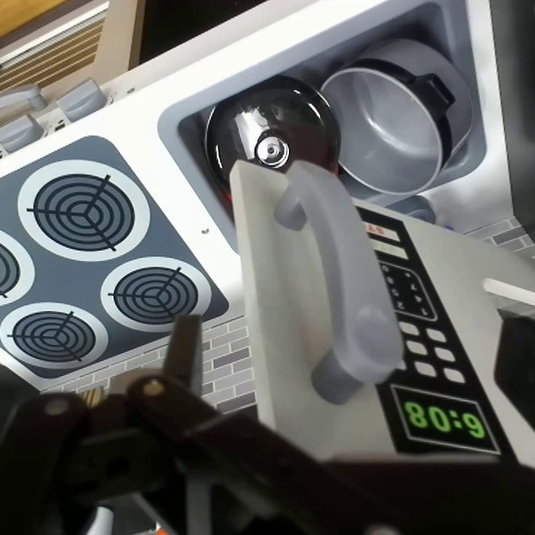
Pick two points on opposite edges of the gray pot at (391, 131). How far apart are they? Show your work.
Physical size ≈ 13.1 cm
Edge pixels: (382, 43), (420, 190)
Size in the image = √((420 − 382)² + (190 − 43)²) = 152 px
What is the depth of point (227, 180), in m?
0.517
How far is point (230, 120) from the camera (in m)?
0.493
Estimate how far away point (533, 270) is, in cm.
27.2
